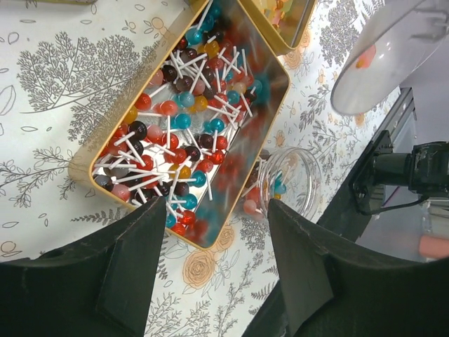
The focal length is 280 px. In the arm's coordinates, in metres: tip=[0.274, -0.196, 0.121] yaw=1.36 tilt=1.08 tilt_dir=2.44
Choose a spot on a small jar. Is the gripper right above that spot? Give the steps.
Small jar: at (290, 171)
Where the gripper would land: (140, 194)
Error right in the picture ≈ 0.215 m
Error up in the picture ≈ 0.022 m
Picture right, in the arm's axes = (cos(yaw), sin(yaw)) = (cos(1.36), sin(1.36)) = (0.209, 0.978)
Picture up, in the arm's axes = (-sin(yaw), cos(yaw)) = (-0.978, 0.209)
Move = error right * picture right + error up * picture up = 0.215 * (0.209, 0.978) + 0.022 * (-0.978, 0.209) = (0.023, 0.215) m
Goal = tip + move = (0.274, -0.196) + (0.023, 0.215) = (0.297, 0.019) m
Length of the move = sqrt(0.023^2 + 0.215^2) = 0.216 m
Lined up (within 0.02 m)? 0.216 >= 0.02, so no
